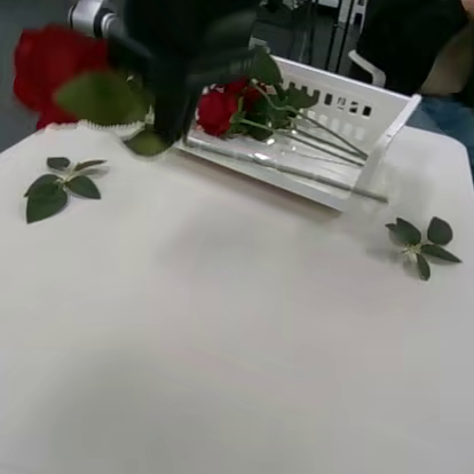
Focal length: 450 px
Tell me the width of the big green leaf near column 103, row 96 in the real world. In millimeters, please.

Around 36 millimetres, I'd say.

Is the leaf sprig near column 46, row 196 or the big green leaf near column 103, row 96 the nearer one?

The nearer one is the big green leaf.

